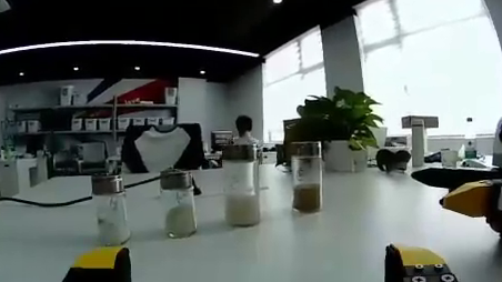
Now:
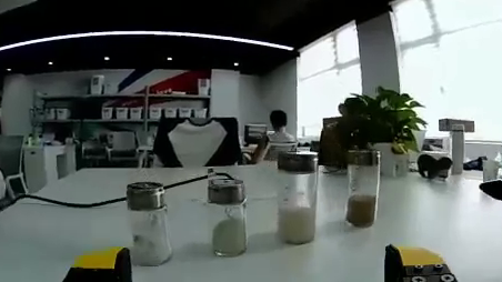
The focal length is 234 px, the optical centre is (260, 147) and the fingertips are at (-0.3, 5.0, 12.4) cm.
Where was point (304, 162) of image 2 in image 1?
[244, 151]
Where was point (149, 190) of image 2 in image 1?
[110, 176]
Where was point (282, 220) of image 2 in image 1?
[229, 205]
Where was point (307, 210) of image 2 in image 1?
[252, 197]
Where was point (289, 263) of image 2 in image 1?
[236, 245]
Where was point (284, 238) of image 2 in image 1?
[231, 221]
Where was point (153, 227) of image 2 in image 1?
[114, 211]
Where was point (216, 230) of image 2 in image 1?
[168, 215]
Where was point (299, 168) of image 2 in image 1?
[240, 157]
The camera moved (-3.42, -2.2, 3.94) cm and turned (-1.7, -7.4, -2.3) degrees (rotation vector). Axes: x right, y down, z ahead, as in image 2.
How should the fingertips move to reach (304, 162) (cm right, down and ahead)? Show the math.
In image 1: (244, 151)
Lens distortion: small
Without the rotation = (244, 151) rotated by (1.7, 7.4, 2.3) degrees = (274, 144)
Parallax in x = 274 - 304 = -30 px
Pixels from centre = 274 - 260 = 14 px
Depth = (focal length * move right - pixels from centre * move ahead) / parallax = (234 * (-3.42) - 14 * 3.94) / (-30) = (-800.28 - 55.16) / (-30) = -855.44 / (-30) = 28.5 cm
Right of the camera = (x - centre x) * depth / focal length = (304 - 260) * 28.5 / 234 = 5.4 cm
Down from the camera = (y - centre y) * depth / focal length = (162 - 147) * 28.5 / 234 = 1.8 cm
Offset = (right, down, depth) - fingertips = (5.4, 1.8, 28.5) - (-0.3, 5.0, 12.4) = (5.7, -3.2, 16.1) cm
Between the fingers? no
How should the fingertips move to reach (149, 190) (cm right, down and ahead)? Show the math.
In image 1: (110, 176)
Lens distortion: large, but it has little effect on this depth
Without the rotation = (110, 176) rotated by (1.7, 7.4, 2.3) degrees = (149, 162)
Parallax in y = 162 - 190 = -28 px
Pixels from centre = 162 - 147 = 15 px
Depth = (focal length * move down - pixels from centre * move ahead) / parallax = (234 * (-2.2) - 15 * 3.94) / (-28) = (-514.8 - 59.1) / (-28) = -573.9 / (-28) = 20.5 cm
Right of the camera ≈ -10.7 cm
Down from the camera ≈ 4.1 cm
Offset = (right, down, depth) - fingertips = (-10.7, 4.1, 20.5) - (-0.3, 5.0, 12.4) = (-10.4, -0.9, 8.1) cm
Between the fingers? no
